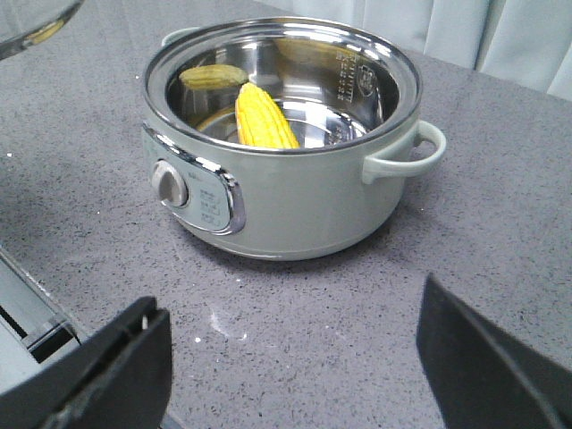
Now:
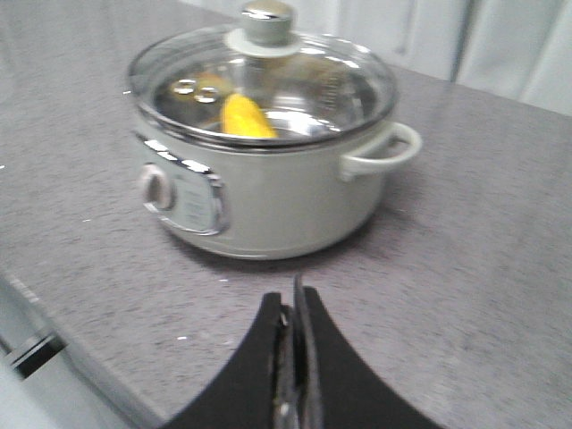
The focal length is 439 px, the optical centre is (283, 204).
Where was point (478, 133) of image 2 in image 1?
[502, 127]
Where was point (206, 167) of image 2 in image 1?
[220, 166]
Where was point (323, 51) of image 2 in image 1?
[341, 38]
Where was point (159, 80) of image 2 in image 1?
[170, 70]
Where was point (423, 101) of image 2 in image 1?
[444, 91]
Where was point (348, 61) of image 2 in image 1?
[367, 51]
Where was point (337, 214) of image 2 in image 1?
[357, 216]
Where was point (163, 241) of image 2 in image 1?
[176, 237]
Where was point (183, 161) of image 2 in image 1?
[197, 158]
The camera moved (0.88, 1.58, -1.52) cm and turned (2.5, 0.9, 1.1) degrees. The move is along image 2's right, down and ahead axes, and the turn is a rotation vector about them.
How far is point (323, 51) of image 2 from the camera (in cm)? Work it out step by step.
Same point in image 1: (341, 38)
Lens distortion: small
Without the rotation = (341, 38) rotated by (-2.5, -0.9, -1.1) degrees = (330, 59)
Shift in y = 59 - 51 = 8 px, too small to triangulate
Depth by eye ≈ 47.4 cm
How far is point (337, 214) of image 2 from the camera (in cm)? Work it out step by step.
Same point in image 1: (357, 216)
Lens distortion: small
Without the rotation = (357, 216) rotated by (-2.5, -0.9, -1.1) degrees = (350, 234)
Shift in y = 234 - 214 = 20 px
Pixels from centre = 234 - 204 = 30 px
Depth = (focal length × move down - pixels from centre × move ahead) / shift = (439 × 1.58 - 30 × (-1.52)) / 20 = (693.62 - (-45.6)) / 20 = 739.22 / 20 = 37.0 cm
